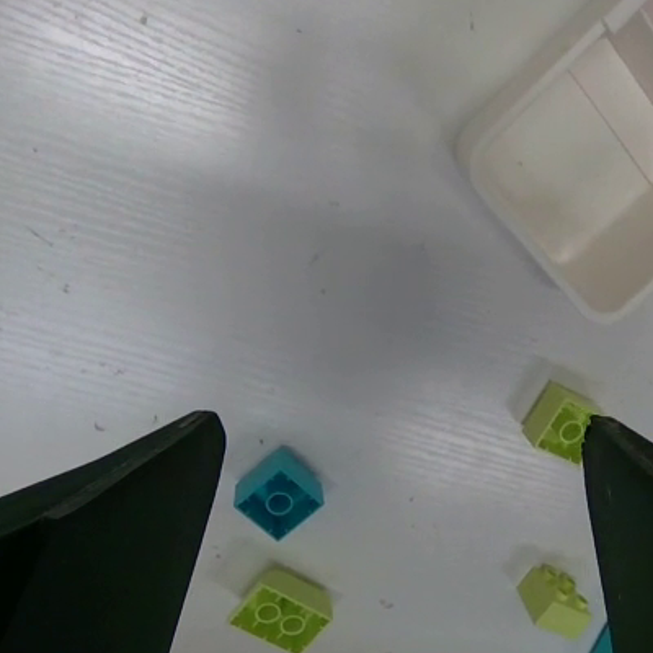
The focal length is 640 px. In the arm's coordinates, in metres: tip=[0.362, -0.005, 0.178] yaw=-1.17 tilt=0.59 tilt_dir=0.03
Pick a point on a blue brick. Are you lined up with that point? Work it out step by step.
Blue brick: pixel (278, 497)
Going straight down, the gripper lands at: (326, 278)
Error right in the image ≈ -0.029 m
Error up in the image ≈ -0.108 m
Image right, in the arm's axes = (cos(yaw), sin(yaw)) = (cos(-1.17), sin(-1.17)) = (0.390, -0.921)
Image up, in the arm's axes = (-sin(yaw), cos(yaw)) = (0.921, 0.390)
Move = error right × image right + error up × image up = -0.029 × (0.390, -0.921) + (-0.108) × (0.921, 0.390) = (-0.111, -0.015) m
New position = tip + move = (0.362, -0.005) + (-0.111, -0.015) = (0.251, -0.020) m
Length of the move = √((-0.111)² + (-0.015)²) = 0.112 m
Lined up (within 0.02 m)? 0.112 ≥ 0.02, so no
